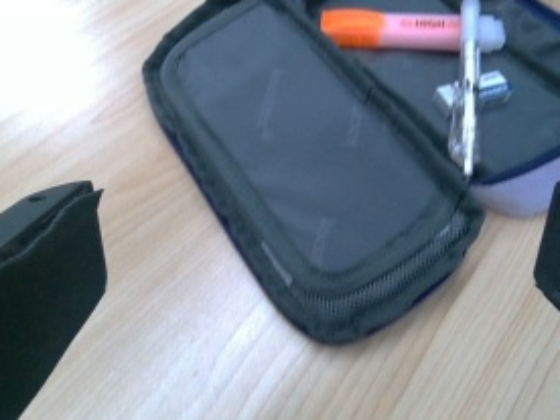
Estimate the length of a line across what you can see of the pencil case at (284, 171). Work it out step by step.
Physical size ≈ 11.3 cm
Edges: (219, 216), (395, 96)
Apparent size = √((395 - 219)² + (216 - 96)²) = 213 px
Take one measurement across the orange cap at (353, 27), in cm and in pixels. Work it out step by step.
Physical size ≈ 2.6 cm
Edges: (353, 9), (353, 47)
Apparent size = 47 - 9 = 38 px
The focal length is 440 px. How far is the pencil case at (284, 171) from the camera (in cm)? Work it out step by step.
Depth = focal length × physical size / apparent size = 440 × 11.3 / 213 = 23.3 cm
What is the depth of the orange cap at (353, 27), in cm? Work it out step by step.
Depth = focal length × physical size / apparent size = 440 × 2.6 / 38 = 30.1 cm
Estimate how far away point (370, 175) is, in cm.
22.0
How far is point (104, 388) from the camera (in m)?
0.195
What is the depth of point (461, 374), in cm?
19.7
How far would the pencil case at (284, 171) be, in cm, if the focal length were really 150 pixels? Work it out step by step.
Depth = focal length × physical size / apparent size = 150 × 11.3 / 213 = 8.0 cm
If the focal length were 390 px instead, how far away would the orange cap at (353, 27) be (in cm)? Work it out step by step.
Depth = focal length × physical size / apparent size = 390 × 2.6 / 38 = 26.7 cm
